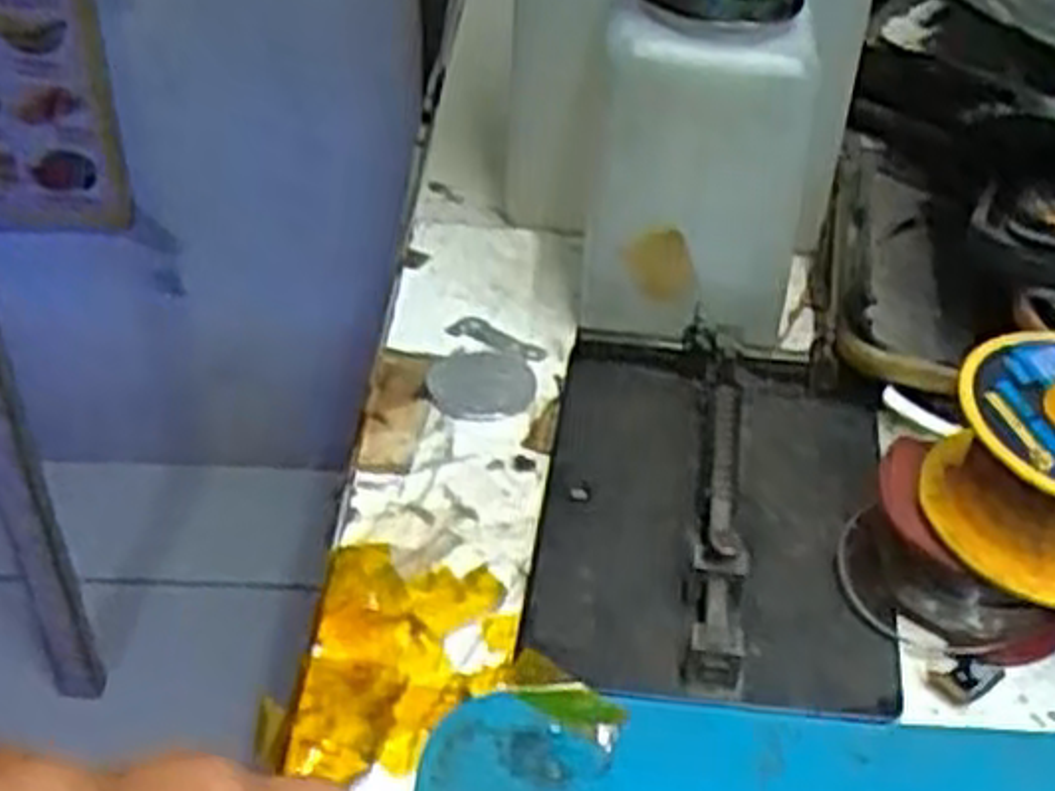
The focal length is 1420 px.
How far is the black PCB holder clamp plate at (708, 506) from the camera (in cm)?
32.5
